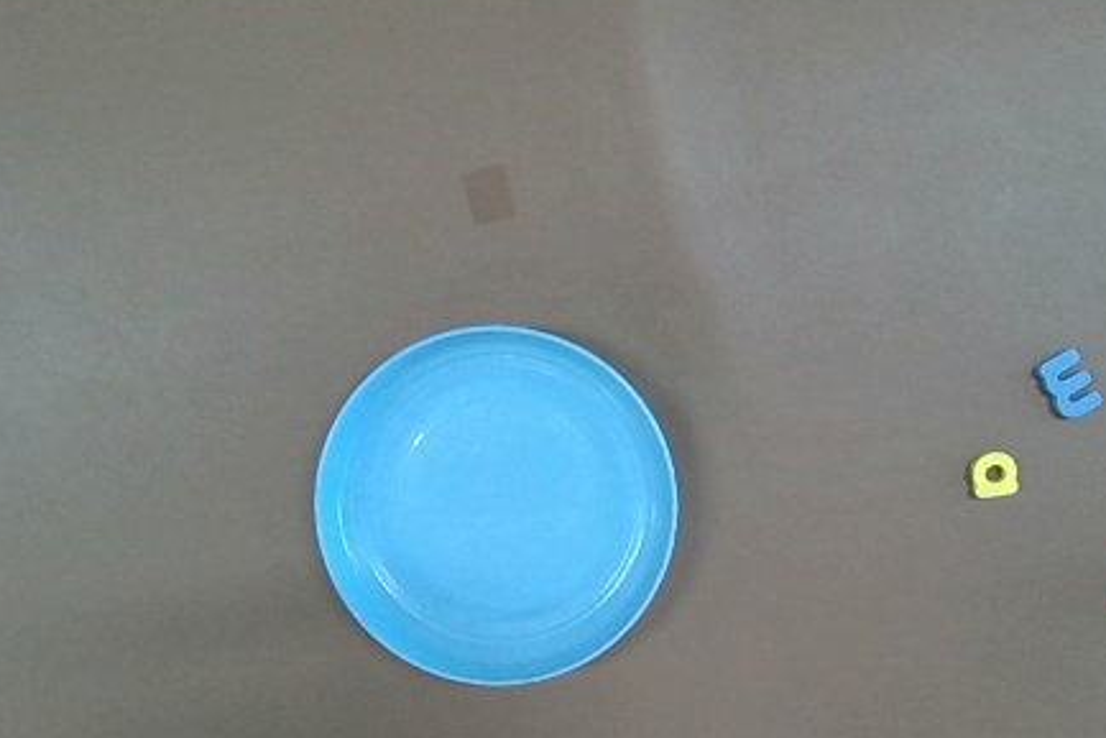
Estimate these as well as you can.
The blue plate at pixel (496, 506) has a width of 19.7 cm.
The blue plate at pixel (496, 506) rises 2.1 cm from the tabletop.
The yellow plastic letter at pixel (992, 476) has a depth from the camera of 56.1 cm.
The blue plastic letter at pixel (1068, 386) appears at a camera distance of 55.3 cm.
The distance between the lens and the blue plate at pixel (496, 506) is 55.9 cm.
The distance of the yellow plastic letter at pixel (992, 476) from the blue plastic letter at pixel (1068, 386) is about 6.5 cm.
